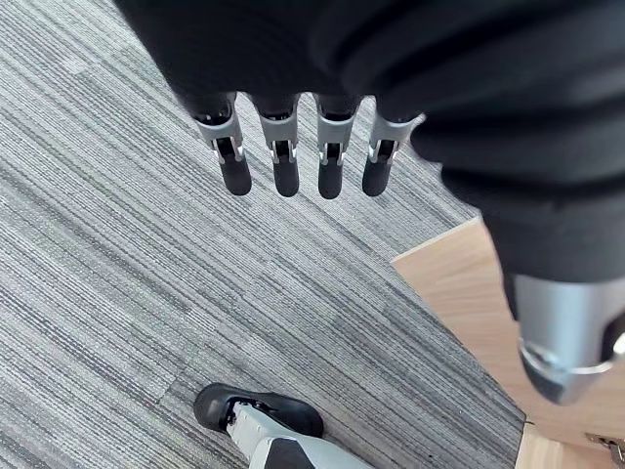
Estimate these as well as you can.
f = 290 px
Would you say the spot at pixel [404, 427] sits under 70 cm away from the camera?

yes

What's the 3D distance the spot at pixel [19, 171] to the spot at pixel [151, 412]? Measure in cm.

In the real scene, the spot at pixel [19, 171] and the spot at pixel [151, 412] are separated by 41.6 cm, point to point.

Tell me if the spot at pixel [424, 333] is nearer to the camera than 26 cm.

no

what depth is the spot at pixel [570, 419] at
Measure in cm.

Judging by eye, the spot at pixel [570, 419] is 46.4 cm from the camera.

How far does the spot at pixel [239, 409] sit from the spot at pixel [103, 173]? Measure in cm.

The real-world distance between the spot at pixel [103, 173] and the spot at pixel [239, 409] is approximately 43.0 cm.

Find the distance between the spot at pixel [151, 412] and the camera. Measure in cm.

The spot at pixel [151, 412] lies at roughly 41.3 cm from the camera.

